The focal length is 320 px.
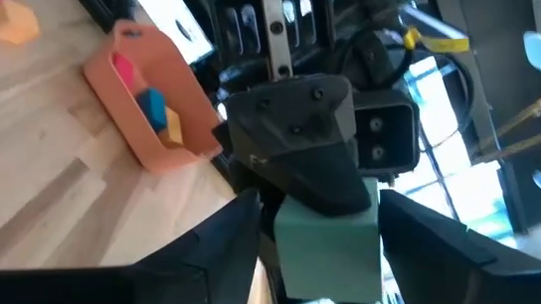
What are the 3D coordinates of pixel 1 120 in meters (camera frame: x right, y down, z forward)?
(-0.246, -0.029, 0.311)

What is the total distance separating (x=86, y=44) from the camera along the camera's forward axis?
462 millimetres

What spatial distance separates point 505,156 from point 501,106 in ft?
1.838

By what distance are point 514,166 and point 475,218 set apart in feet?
2.338

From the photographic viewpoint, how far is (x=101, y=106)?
434mm

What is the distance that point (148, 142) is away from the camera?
0.428 meters

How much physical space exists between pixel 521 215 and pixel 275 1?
4319 mm

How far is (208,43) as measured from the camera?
89.0cm

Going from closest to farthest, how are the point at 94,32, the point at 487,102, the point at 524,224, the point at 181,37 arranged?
the point at 94,32 < the point at 181,37 < the point at 487,102 < the point at 524,224

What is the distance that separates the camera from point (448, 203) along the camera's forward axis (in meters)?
3.448

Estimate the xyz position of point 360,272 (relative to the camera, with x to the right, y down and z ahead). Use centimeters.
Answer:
(2.8, 3.7, 9.9)

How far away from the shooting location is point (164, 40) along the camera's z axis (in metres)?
0.505

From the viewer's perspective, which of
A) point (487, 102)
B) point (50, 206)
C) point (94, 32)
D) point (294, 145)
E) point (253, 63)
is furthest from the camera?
point (487, 102)

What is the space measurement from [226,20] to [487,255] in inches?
5.61

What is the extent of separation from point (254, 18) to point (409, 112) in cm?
10.2

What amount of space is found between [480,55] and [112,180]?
3271 millimetres

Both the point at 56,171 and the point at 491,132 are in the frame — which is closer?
the point at 56,171

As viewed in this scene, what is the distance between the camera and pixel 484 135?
10.108 feet

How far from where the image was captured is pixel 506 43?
268.4 cm

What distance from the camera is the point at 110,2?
1.725 ft

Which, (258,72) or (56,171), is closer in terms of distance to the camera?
(258,72)

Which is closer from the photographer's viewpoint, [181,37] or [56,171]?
[56,171]

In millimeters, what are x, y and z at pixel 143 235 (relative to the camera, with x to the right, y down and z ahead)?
(-151, 101, 399)
